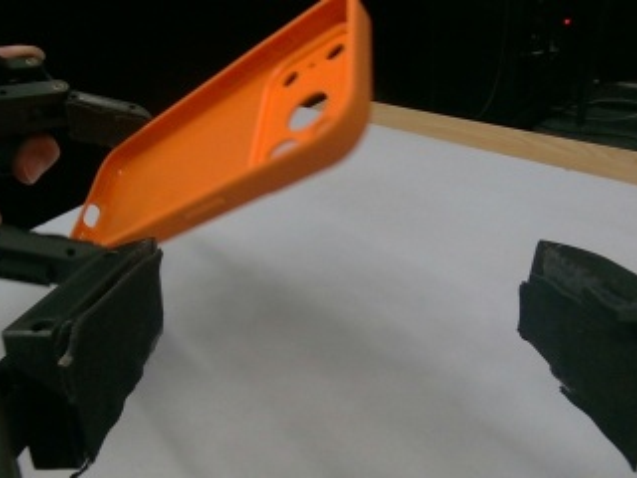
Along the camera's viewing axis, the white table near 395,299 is 0.309 metres out.
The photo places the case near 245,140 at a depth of 0.155 metres.
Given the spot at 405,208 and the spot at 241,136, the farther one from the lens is the spot at 405,208.
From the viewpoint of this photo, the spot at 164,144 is 0.201 metres away.
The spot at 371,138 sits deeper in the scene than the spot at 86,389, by 0.455 metres.
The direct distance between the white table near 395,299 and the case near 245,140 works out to 0.190 metres.
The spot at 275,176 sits 0.122 metres from the camera.
